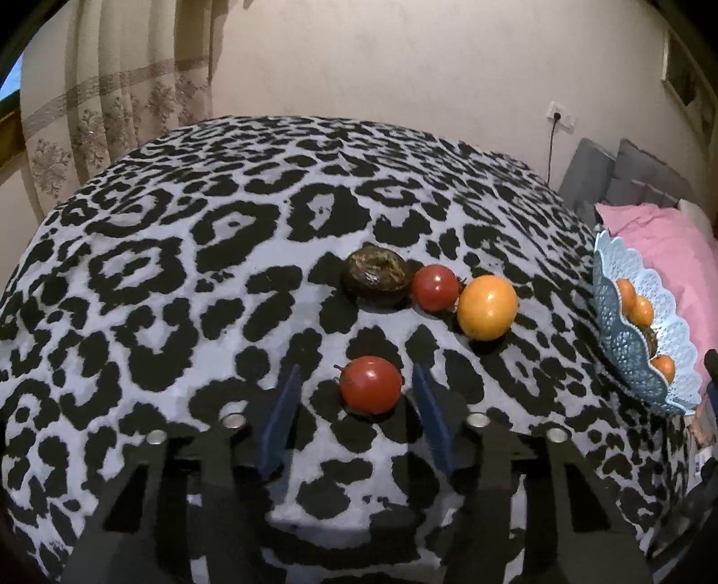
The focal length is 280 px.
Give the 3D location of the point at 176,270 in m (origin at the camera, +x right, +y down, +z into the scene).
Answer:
(-0.121, -0.018, 0.158)

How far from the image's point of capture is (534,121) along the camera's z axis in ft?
2.781

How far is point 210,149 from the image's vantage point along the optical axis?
0.286m

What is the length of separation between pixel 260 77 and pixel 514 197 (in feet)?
3.492

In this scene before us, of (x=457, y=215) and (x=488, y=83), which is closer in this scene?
(x=457, y=215)

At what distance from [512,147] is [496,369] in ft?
4.079

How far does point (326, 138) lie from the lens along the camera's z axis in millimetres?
327

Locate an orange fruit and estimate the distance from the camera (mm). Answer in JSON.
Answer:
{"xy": [487, 308], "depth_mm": 142}

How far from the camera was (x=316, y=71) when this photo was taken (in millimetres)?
792

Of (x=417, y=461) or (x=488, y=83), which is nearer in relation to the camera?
(x=417, y=461)

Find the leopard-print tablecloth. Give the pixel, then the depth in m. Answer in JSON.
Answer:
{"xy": [180, 279], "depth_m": 0.154}

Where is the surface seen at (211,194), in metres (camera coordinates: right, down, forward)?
(-0.129, -0.091, 0.210)

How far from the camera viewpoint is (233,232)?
185 millimetres

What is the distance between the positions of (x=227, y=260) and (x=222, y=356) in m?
0.070

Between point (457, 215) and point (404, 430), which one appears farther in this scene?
point (457, 215)

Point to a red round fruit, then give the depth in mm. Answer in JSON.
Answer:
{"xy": [370, 384], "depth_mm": 112}

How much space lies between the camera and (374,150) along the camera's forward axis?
32.2cm

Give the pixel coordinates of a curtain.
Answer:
(112, 112)

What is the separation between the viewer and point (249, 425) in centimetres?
7.2

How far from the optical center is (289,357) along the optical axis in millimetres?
136

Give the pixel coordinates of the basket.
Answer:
(606, 288)

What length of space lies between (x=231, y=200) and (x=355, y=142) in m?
0.206

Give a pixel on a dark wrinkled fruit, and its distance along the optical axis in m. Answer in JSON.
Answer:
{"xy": [376, 279], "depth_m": 0.155}
